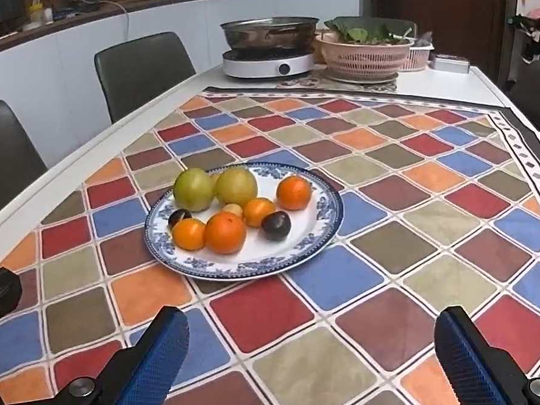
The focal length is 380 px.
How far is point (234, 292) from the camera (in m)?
0.33
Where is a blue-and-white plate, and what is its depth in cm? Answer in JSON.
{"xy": [314, 228], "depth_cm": 38.9}
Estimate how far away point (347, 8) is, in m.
1.86
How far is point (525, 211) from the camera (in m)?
0.43
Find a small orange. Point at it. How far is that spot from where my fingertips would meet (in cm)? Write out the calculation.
Where the fingertips would meet: pixel (314, 310), depth: about 12.9 cm
Small orange: pixel (226, 230), depth: about 35.1 cm
Ahead = object depth - fingertip depth = 35.1 - 12.9 = 22.2 cm
Right of the fingertips: about -8.2 cm
Down from the fingertips: about -1.4 cm
Total distance = sqrt(ahead^2 + right^2 + down^2) = sqrt(22.2^2 + (-8.2)^2 + (-1.4)^2) = 23.7 cm
